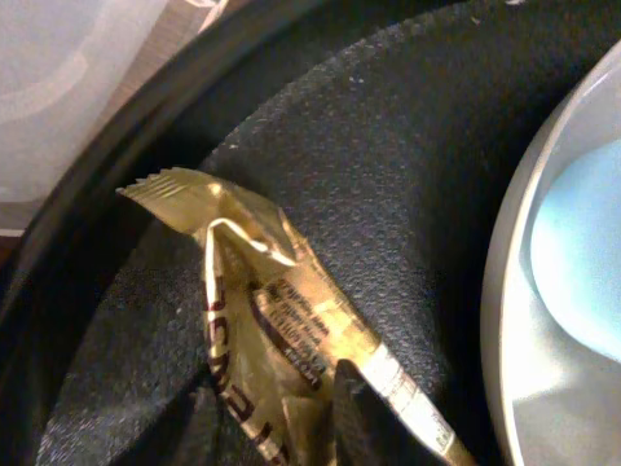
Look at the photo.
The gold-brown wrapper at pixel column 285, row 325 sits 17 millimeters from the gripper's fingertips.
